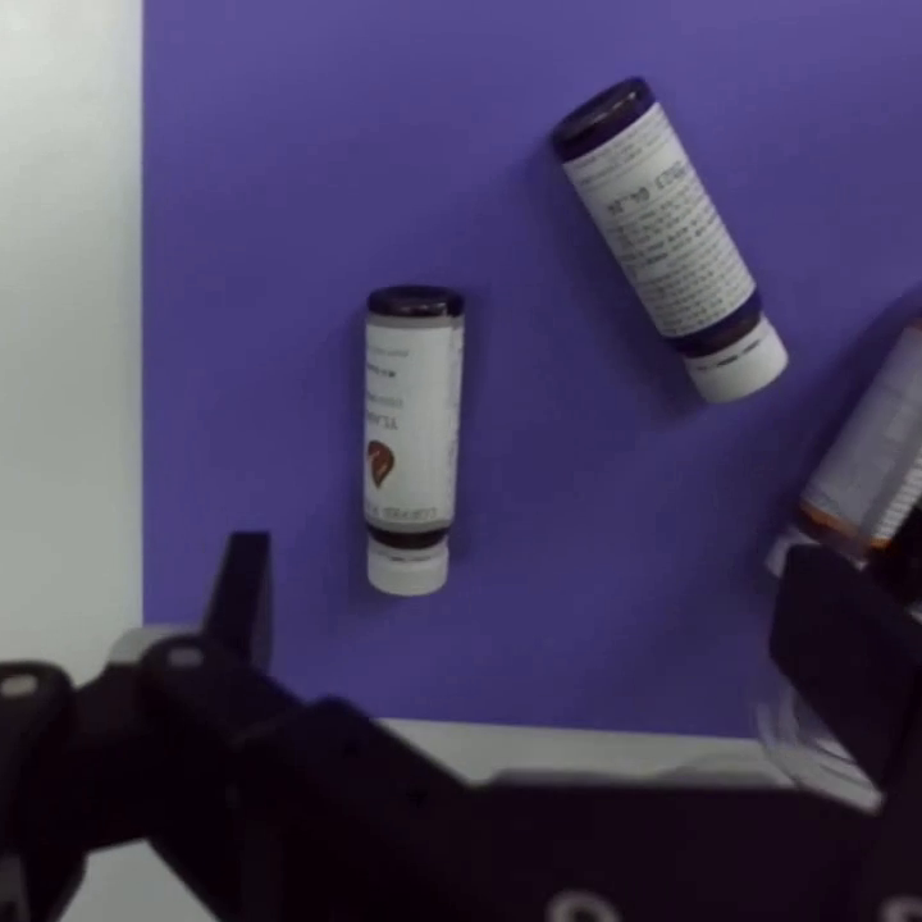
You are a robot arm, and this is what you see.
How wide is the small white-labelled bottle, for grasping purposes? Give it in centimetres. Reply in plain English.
From the image, the width of the small white-labelled bottle is estimated at 2.5 cm.
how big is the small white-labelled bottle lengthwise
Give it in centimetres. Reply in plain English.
The overall length of the small white-labelled bottle works out to 8.5 cm.
